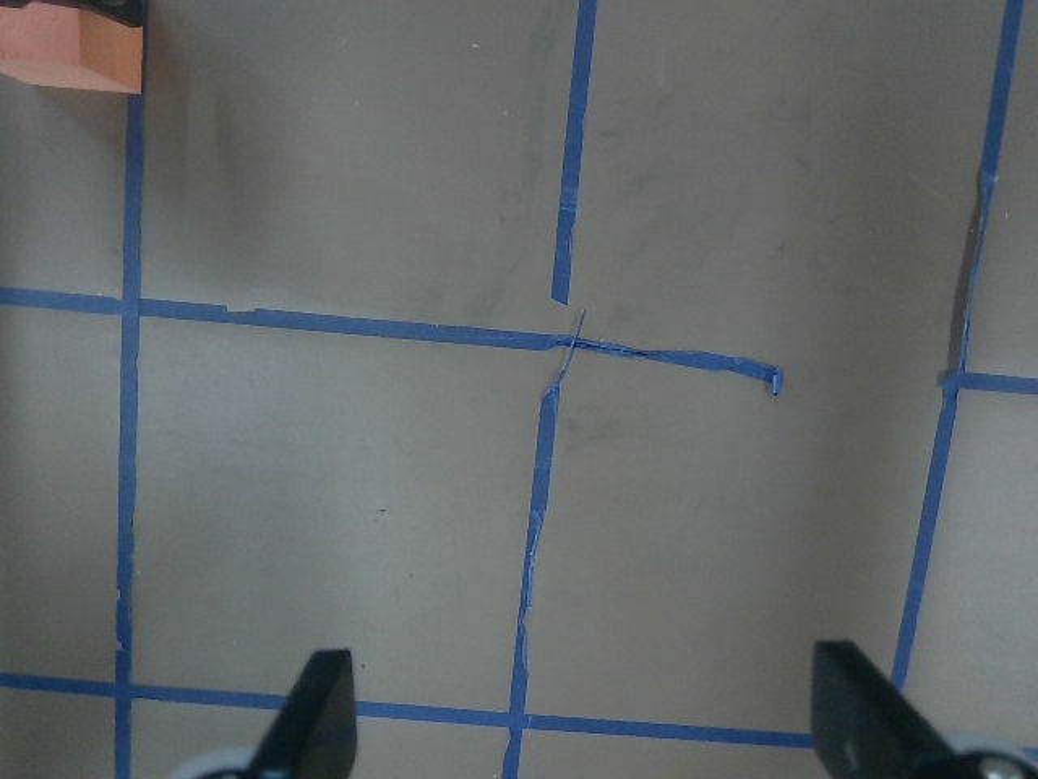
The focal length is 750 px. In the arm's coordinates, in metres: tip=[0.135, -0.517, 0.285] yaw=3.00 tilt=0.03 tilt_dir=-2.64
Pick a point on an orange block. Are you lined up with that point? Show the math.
Orange block: pixel (52, 44)
Where the gripper would land: (533, 449)
Error right in the image ≈ -0.226 m
Error up in the image ≈ 0.209 m
Image right, in the arm's axes = (cos(yaw), sin(yaw)) = (cos(3.00), sin(3.00)) = (-0.990, 0.141)
Image up, in the arm's axes = (-sin(yaw), cos(yaw)) = (-0.141, -0.990)
Move = error right × image right + error up × image up = -0.226 × (-0.990, 0.141) + 0.209 × (-0.141, -0.990) = (0.194, -0.239) m
New position = tip + move = (0.135, -0.517) + (0.194, -0.239) = (0.329, -0.756) m
Distance to move = √(0.194² + (-0.239)²) = 0.308 m
Lined up (within 0.02 m)? 0.308 ≥ 0.02, so no
